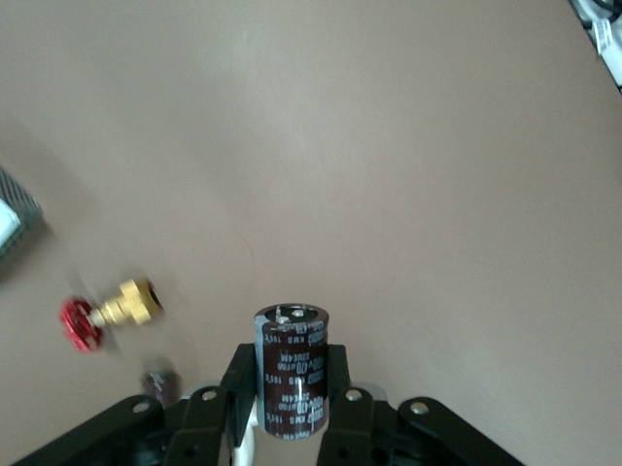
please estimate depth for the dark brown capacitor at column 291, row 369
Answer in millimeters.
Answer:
The distance between the lens and the dark brown capacitor at column 291, row 369 is 138 mm.
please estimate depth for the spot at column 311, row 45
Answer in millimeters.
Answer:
The distance between the lens and the spot at column 311, row 45 is 339 mm.
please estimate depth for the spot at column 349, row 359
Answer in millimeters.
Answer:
The distance between the lens and the spot at column 349, row 359 is 350 mm.
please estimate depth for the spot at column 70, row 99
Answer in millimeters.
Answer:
The distance between the lens and the spot at column 70, row 99 is 357 mm.
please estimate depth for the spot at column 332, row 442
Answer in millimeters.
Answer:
The distance between the lens and the spot at column 332, row 442 is 89 mm.
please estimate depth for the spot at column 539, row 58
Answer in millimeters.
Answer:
The distance between the lens and the spot at column 539, row 58 is 327 mm.
